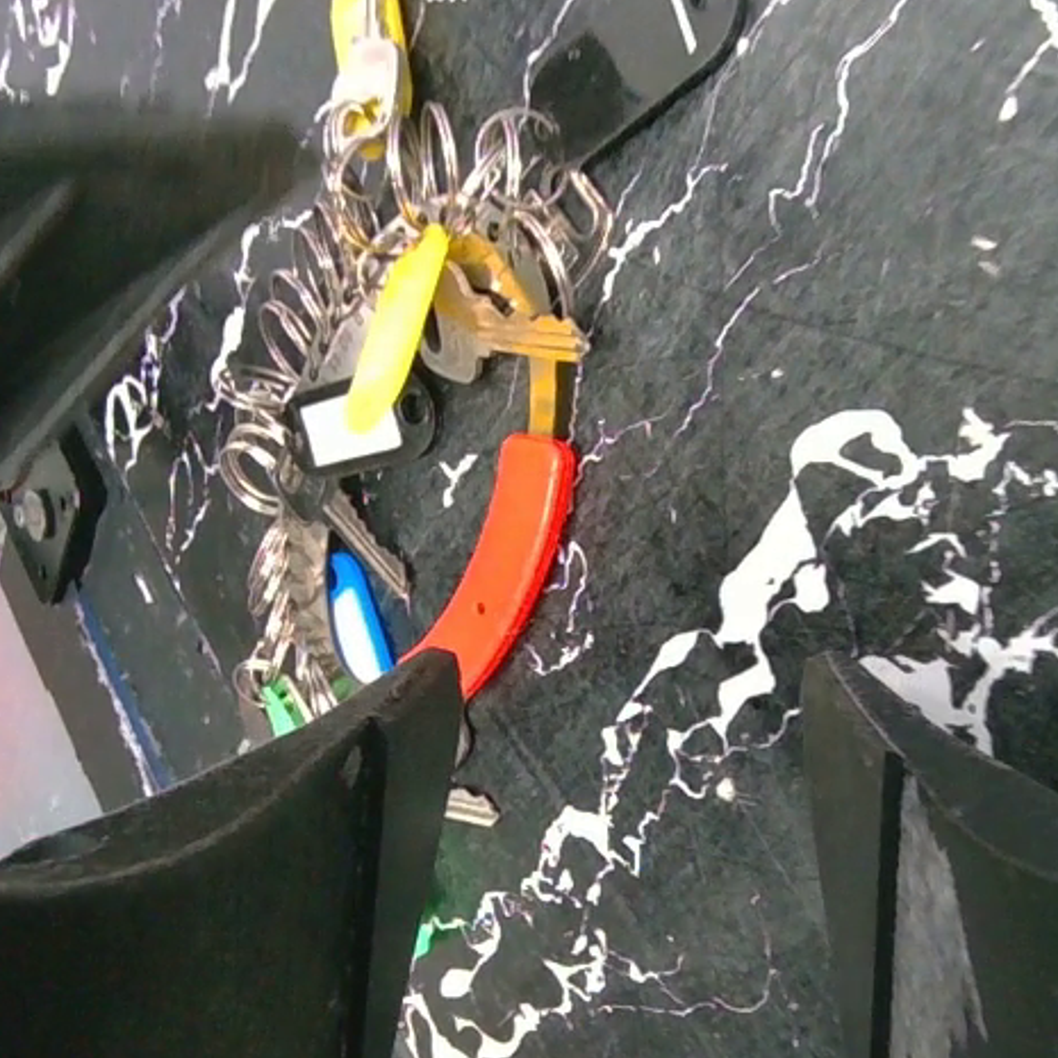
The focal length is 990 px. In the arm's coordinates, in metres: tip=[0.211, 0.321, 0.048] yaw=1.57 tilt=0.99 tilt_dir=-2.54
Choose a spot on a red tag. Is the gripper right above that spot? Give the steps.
Red tag: pixel (497, 567)
Going straight down, the gripper lands at: (749, 637)
Error right in the picture ≈ -0.057 m
Error up in the picture ≈ 0.009 m
Picture right, in the arm's axes = (cos(yaw), sin(yaw)) = (cos(1.57), sin(1.57)) = (0.001, 1.000)
Picture up, in the arm's axes = (-sin(yaw), cos(yaw)) = (-1.000, 0.001)
Move = error right * picture right + error up * picture up = -0.057 * (0.001, 1.000) + 0.009 * (-1.000, 0.001) = (-0.009, -0.057) m
Goal = tip + move = (0.211, 0.321) + (-0.009, -0.057) = (0.202, 0.264) m
Length of the move = sqrt((-0.009)^2 + (-0.057)^2) = 0.058 m
Lined up (within 0.02 m)? 0.058 >= 0.02, so no
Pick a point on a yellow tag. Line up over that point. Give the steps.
Yellow tag: pixel (394, 328)
Going straight down, the gripper lands at: (749, 637)
Error right in the picture ≈ -0.077 m
Error up in the picture ≈ 0.058 m
Picture right, in the arm's axes = (cos(yaw), sin(yaw)) = (cos(1.57), sin(1.57)) = (0.001, 1.000)
Picture up, in the arm's axes = (-sin(yaw), cos(yaw)) = (-1.000, 0.001)
Move = error right * picture right + error up * picture up = -0.077 * (0.001, 1.000) + 0.058 * (-1.000, 0.001) = (-0.058, -0.077) m
Goal = tip + move = (0.211, 0.321) + (-0.058, -0.077) = (0.153, 0.244) m
Length of the move = sqrt((-0.058)^2 + (-0.077)^2) = 0.096 m
Lined up to begin with (within 0.02 m)? 0.096 >= 0.02, so no
